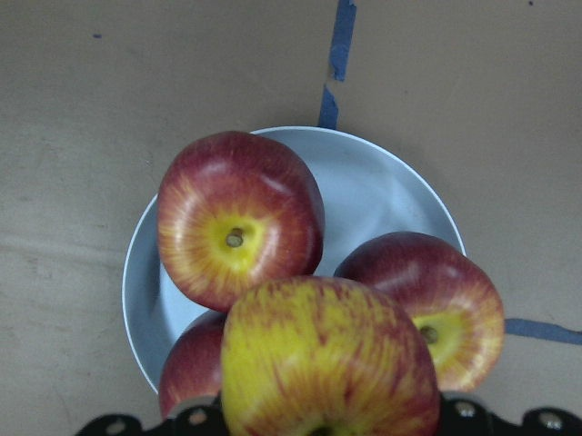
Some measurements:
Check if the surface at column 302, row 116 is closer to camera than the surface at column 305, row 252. no
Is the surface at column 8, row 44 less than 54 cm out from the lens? yes
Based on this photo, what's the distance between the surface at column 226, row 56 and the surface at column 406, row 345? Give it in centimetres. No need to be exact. Roughly 17 cm in a straight line.
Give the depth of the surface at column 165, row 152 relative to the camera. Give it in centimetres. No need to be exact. Its depth is about 23 cm.
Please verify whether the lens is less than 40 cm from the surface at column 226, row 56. yes
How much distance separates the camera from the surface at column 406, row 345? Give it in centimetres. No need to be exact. About 11 cm.
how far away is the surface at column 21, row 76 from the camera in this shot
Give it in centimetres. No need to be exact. Its depth is about 22 cm.
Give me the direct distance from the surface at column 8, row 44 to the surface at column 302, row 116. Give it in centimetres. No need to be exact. 16 cm or so.
